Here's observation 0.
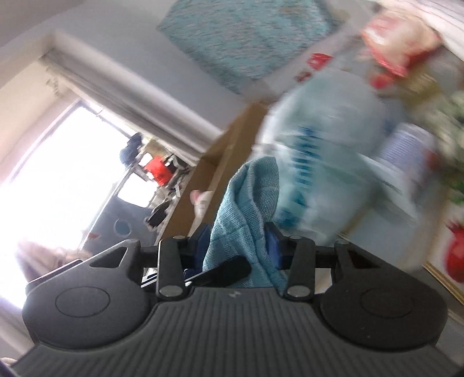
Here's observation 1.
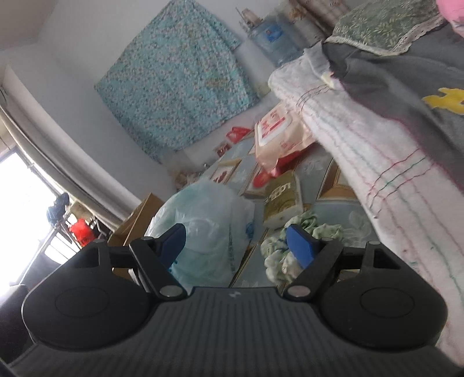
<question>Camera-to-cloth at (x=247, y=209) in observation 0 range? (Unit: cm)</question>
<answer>13</answer>
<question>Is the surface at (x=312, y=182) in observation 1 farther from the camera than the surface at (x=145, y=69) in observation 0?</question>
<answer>No</answer>
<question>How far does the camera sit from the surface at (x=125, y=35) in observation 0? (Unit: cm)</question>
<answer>162</answer>
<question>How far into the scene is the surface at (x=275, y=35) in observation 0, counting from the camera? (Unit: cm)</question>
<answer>152</answer>
